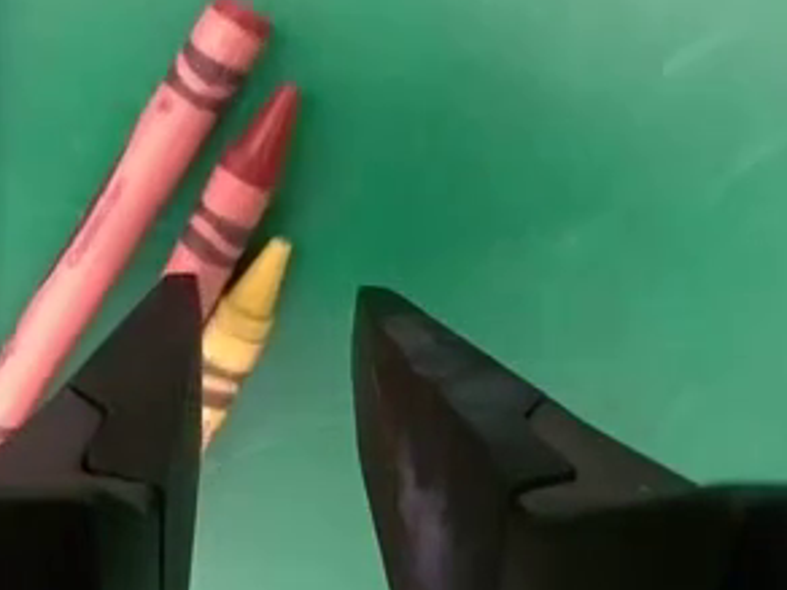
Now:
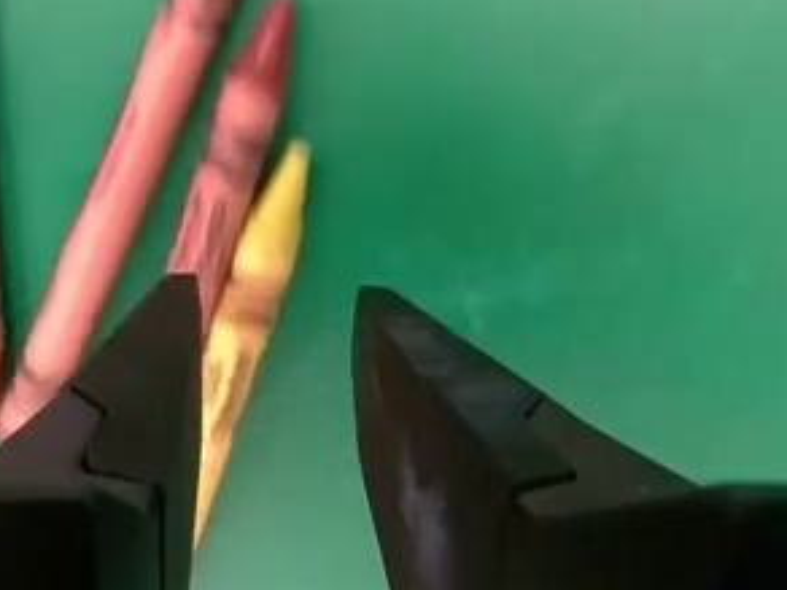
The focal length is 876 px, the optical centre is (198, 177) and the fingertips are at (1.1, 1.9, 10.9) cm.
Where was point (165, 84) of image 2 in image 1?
[156, 160]
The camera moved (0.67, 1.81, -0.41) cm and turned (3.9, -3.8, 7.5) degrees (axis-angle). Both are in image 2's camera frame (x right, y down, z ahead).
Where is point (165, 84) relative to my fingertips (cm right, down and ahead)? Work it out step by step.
In image 1: (156, 160)
Lens distortion: small
Without the rotation = (156, 160) rotated by (-3.9, 3.8, -7.5) degrees = (216, 221)
Shift in y = 221 − 84 = 137 px
Pixels from centre = 221 − 177 = 44 px
Depth = (focal length × move down − pixels from centre × move ahead) / shift = (876 × 1.81 − 44 × (-0.41)) / 137 = (1585.56 − (-18.04)) / 137 = 1603.6 / 137 = 11.7 cm
Right of the camera = (x − centre x) × depth / focal length = (165 − 198) × 11.7 / 876 = -0.4 cm
Down from the camera = (y − centre y) × depth / focal length = (84 − 177) × 11.7 / 876 = -1.2 cm
Offset = (right, down, depth) − fingertips = (-0.4, -1.2, 11.7) − (1.1, 1.9, 10.9) = (-1.5, -3.1, 0.8) cm
Would the fingertips close on that exact spot? no
